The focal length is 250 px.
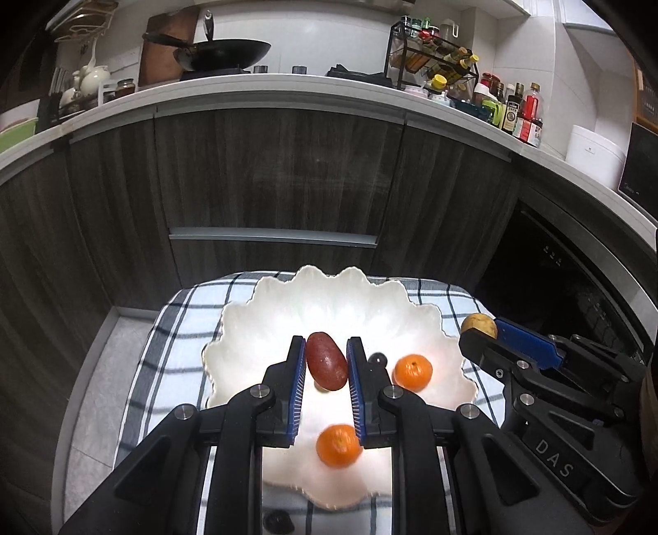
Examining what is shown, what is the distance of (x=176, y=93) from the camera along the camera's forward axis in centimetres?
35.5

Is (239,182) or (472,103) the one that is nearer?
(239,182)

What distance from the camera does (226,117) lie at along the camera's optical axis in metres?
0.436

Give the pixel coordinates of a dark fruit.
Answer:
(278,522)

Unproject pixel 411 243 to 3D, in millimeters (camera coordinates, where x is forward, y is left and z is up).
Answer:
(693, -244, 110)

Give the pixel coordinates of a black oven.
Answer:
(555, 280)

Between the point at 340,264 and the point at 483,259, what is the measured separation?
48.4 centimetres

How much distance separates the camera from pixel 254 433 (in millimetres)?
59

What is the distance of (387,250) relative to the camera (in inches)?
27.73

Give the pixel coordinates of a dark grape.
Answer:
(377, 359)

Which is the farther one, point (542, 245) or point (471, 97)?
point (471, 97)

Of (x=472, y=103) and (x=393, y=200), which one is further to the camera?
(x=472, y=103)

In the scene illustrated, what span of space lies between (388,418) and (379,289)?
0.280m

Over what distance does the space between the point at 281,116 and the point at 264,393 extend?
54.8cm

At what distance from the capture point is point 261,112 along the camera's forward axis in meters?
0.441

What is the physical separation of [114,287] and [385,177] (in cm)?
98.3

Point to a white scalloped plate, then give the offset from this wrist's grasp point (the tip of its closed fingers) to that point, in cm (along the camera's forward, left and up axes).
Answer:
(329, 296), offset (21.2, -0.4, 1.3)

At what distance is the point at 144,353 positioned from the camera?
0.831ft

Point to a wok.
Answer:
[230, 52]

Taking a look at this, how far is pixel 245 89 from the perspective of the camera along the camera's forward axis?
38.3 cm

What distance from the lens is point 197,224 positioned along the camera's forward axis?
598 mm

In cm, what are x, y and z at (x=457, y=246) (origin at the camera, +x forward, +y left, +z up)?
(71.0, -40.8, 10.9)

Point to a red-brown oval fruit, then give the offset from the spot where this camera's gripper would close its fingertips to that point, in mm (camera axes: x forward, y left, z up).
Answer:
(327, 371), offset (-28, -1, -3)
